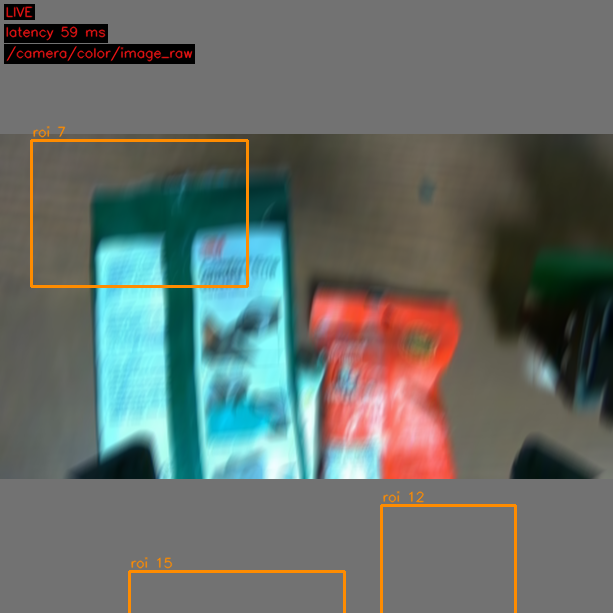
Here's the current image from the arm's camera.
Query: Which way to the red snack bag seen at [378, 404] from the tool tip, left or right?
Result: right
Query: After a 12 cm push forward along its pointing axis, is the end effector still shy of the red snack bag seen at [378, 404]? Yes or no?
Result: yes
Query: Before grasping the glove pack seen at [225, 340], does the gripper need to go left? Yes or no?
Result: yes
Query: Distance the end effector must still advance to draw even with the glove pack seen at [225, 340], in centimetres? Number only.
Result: 16.4
